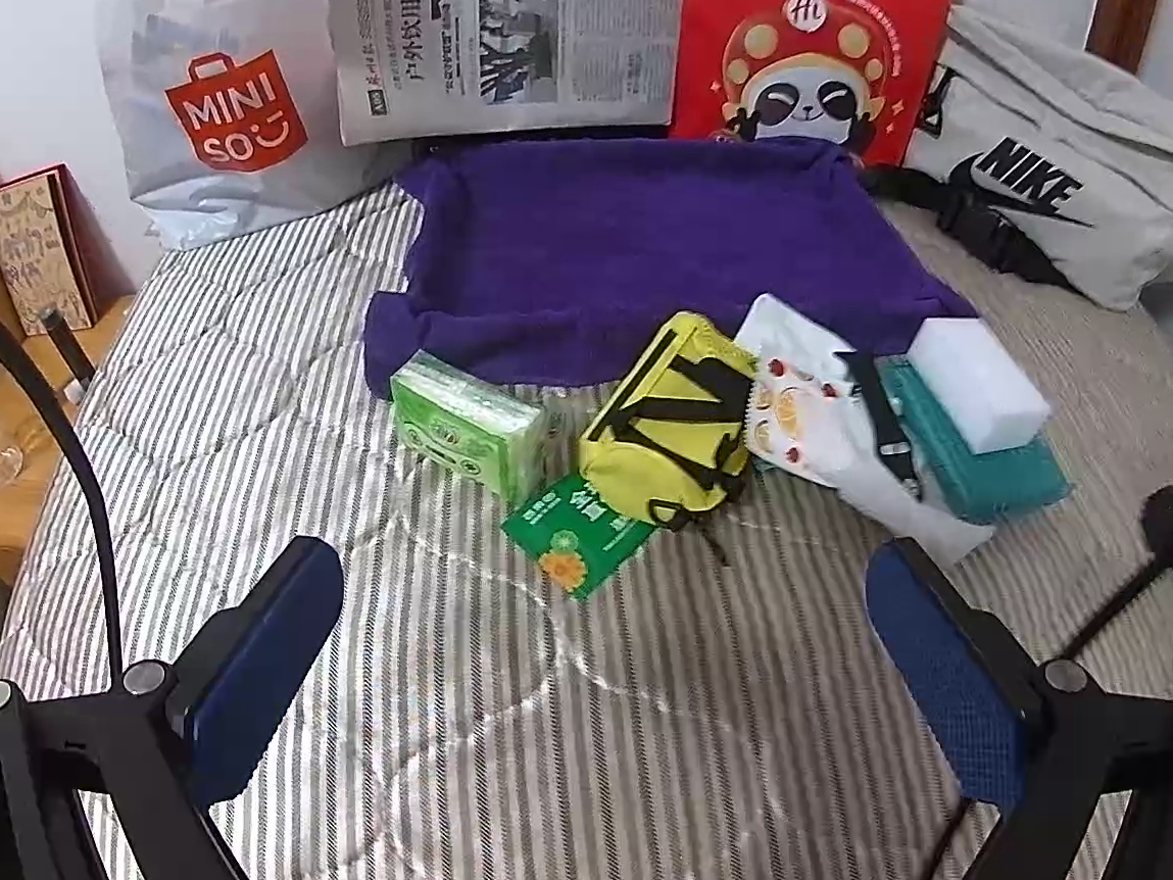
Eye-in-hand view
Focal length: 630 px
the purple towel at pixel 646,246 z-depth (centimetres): 44
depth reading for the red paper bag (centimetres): 43
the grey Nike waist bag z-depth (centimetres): 40
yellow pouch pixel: 674,421
